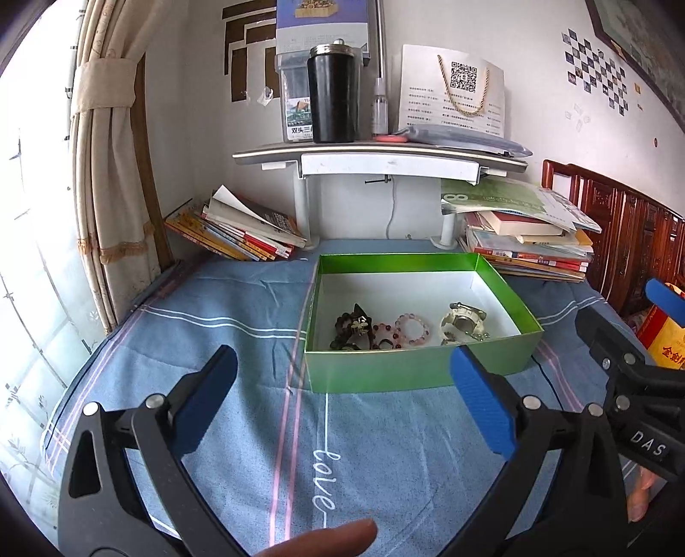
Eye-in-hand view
> Which has the larger distance to the camera, the open green box at pixel x=412, y=369 or the small raised shelf at pixel x=376, y=155?
the small raised shelf
> How much distance separates the camera from the point at x=298, y=287?
about 47 centimetres
> how far the pale watch at pixel x=465, y=326 from the open green box at pixel x=412, y=369
about 13 centimetres
> How far is the point at x=297, y=357 away from the point at x=194, y=464?
about 19 centimetres
> camera to the point at x=383, y=108 longer than camera to the pale watch at pixel x=465, y=326? (Y/N)
Y
